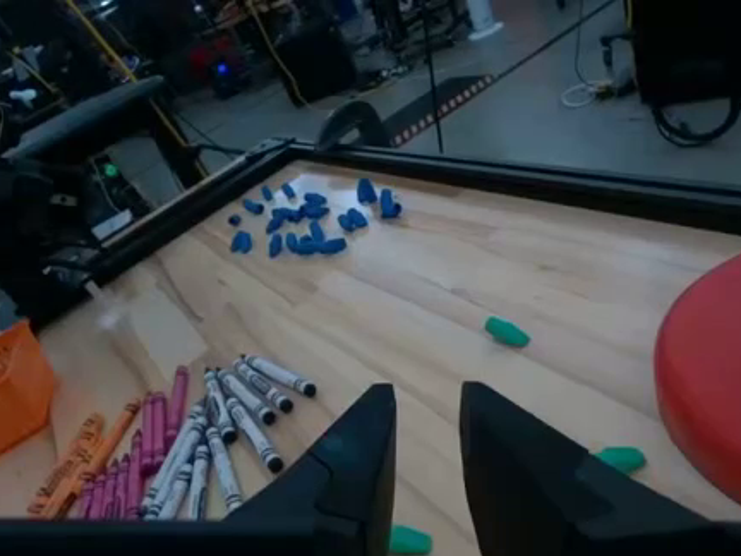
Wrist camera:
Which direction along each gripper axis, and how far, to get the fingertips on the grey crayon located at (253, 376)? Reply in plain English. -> The hand-frame displacement from the fingertips to the grey crayon located at (253, 376) is 3.6 in left, 4.6 in down and 9.5 in forward.
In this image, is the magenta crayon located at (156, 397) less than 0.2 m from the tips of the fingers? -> no
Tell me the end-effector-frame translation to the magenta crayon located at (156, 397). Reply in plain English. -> In the end effector's own frame, reaching the magenta crayon located at (156, 397) takes a move of 6.7 in left, 5.8 in down and 10.5 in forward.
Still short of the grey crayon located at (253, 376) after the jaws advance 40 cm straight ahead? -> no
